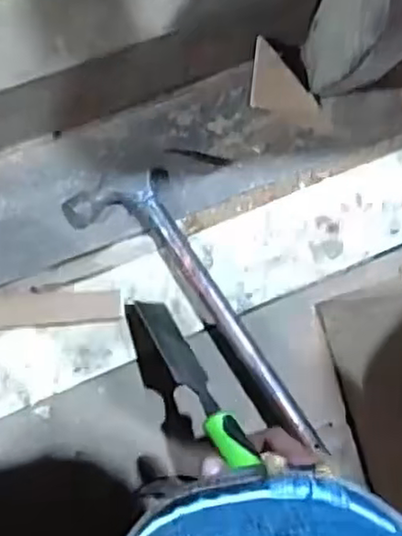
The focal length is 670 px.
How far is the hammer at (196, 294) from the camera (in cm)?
61.7
